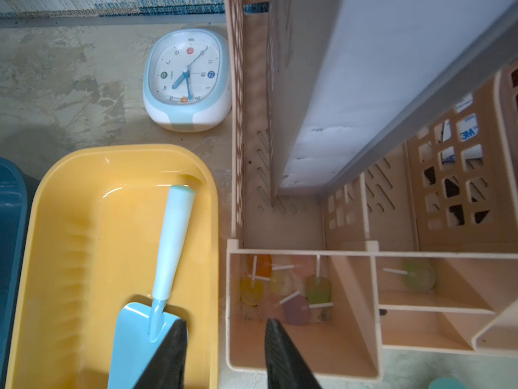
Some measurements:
<question>In the camera's view, which way, right or left, should the pale blue handle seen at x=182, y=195 be pushed to move it away from the gripper?</question>
<answer>Left</answer>
<question>Turn the image a quarter turn counterclockwise. Which of the pale blue shovel or the pale blue handle would then be further left?</question>
<answer>The pale blue handle</answer>
<question>To nudge the pale blue handle with the gripper, which way should the gripper head, right or left, from the camera's view?</question>
<answer>Left</answer>
<question>Treating the picture as a map oriented with north at the top, which is further south: the pale blue shovel or the pale blue handle?</question>
<answer>The pale blue shovel</answer>
<question>If someone looks at this photo as it is, which side, left or right, should they search for the pale blue shovel?</question>
<answer>Left</answer>
